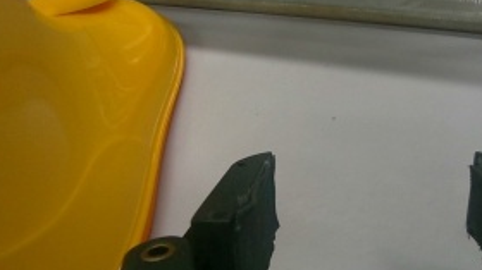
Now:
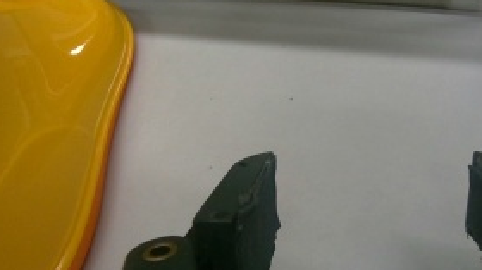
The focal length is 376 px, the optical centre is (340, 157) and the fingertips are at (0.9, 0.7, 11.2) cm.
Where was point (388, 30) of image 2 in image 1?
[428, 53]
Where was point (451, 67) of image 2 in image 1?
out of view
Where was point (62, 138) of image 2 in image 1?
[121, 146]
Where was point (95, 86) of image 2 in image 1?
[150, 98]
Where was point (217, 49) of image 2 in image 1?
[262, 65]
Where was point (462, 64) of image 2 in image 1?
out of view
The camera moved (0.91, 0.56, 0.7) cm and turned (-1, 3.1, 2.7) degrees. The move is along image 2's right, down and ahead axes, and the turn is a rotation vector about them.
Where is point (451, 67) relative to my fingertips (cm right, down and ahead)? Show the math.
In image 1: out of view, so can't triangulate
Depth by eye ~ 17.8 cm
Right of the camera = (x - centre x) * depth / focal length = (451 - 340) * 17.8 / 376 = 5.3 cm
Down from the camera = (y - centre y) * depth / focal length = (67 - 157) * 17.8 / 376 = -4.3 cm
Offset = (right, down, depth) - fingertips = (5.3, -4.3, 17.8) - (0.9, 0.7, 11.2) = (4.4, -5.0, 6.6) cm
Between the fingers? no
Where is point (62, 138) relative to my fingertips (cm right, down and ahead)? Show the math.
In image 1: (121, 146)
Lens distortion: small
Without the rotation = (121, 146) rotated by (1, -3.1, -2.7) degrees = (92, 150)
Shift in x = 92 - 62 = 30 px
Pixels from centre = 92 - 340 = -248 px
Depth = (focal length * move right - pixels from centre * move ahead) / shift = (376 * 0.91 - (-248) * 0.7) / 30 = (342.16 - (-173.6)) / 30 = 515.76 / 30 = 17.2 cm
Right of the camera = (x - centre x) * depth / focal length = (62 - 340) * 17.2 / 376 = -12.7 cm
Down from the camera = (y - centre y) * depth / focal length = (138 - 157) * 17.2 / 376 = -0.9 cm
Offset = (right, down, depth) - fingertips = (-12.7, -0.9, 17.2) - (0.9, 0.7, 11.2) = (-13.6, -1.6, 6.0) cm
Between the fingers? no
